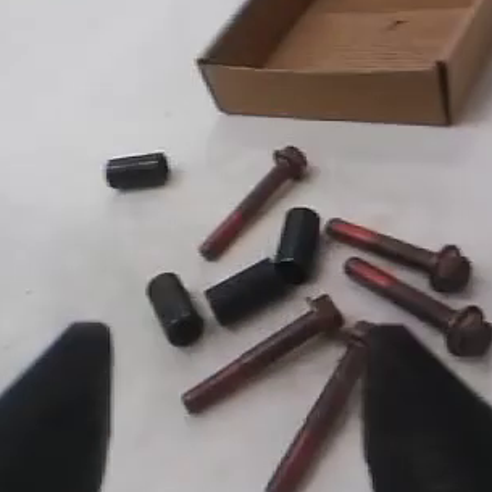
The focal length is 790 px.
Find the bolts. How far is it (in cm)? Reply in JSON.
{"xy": [263, 354], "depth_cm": 32.7}
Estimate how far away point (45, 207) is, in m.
0.475
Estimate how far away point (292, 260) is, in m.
0.351
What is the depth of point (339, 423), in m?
0.301
